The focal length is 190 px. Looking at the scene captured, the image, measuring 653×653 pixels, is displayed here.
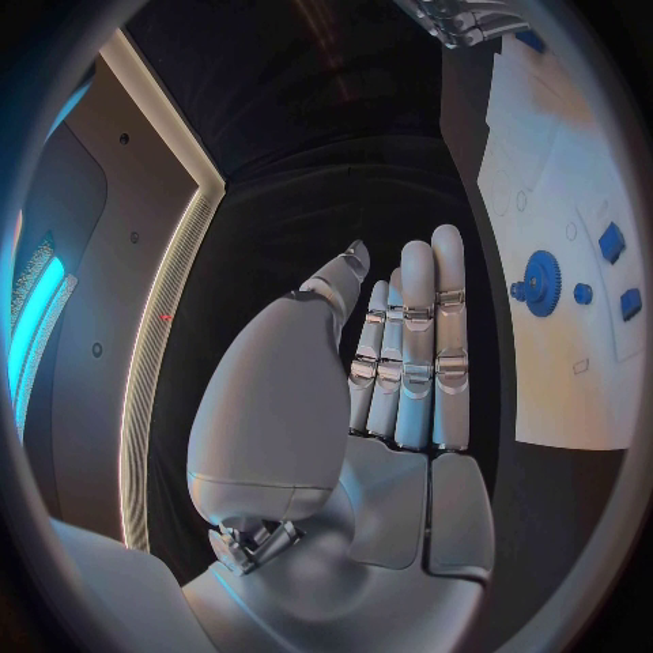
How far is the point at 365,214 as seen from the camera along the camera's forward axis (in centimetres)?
71.9

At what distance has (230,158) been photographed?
128.9 cm

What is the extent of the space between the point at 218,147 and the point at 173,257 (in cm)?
90.9

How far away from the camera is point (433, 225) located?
59.4 centimetres

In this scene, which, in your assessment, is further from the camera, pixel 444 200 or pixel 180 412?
pixel 180 412

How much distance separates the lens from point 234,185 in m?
1.406

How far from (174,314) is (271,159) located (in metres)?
1.250

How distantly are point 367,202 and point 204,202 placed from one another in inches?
61.81

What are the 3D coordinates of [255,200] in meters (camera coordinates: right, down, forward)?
(-0.520, -0.711, 1.126)

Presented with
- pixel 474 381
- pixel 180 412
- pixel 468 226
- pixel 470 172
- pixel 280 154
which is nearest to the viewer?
pixel 470 172

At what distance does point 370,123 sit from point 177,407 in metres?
1.794

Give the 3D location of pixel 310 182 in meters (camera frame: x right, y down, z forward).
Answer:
(-0.102, -0.657, 0.931)

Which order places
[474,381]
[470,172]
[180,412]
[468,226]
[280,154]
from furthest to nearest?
[280,154], [180,412], [468,226], [474,381], [470,172]

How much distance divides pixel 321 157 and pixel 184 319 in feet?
4.176

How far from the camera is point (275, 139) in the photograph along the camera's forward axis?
108.8 cm

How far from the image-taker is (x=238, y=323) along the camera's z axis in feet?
2.675

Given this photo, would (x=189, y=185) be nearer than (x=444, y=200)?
No

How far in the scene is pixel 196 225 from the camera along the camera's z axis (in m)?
1.317

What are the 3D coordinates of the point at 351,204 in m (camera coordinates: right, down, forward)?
(0.104, -0.442, 0.763)

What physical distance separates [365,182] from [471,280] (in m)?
0.597

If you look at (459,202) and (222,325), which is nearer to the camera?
(459,202)

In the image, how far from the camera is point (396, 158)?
0.758m

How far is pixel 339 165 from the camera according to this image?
0.894 m
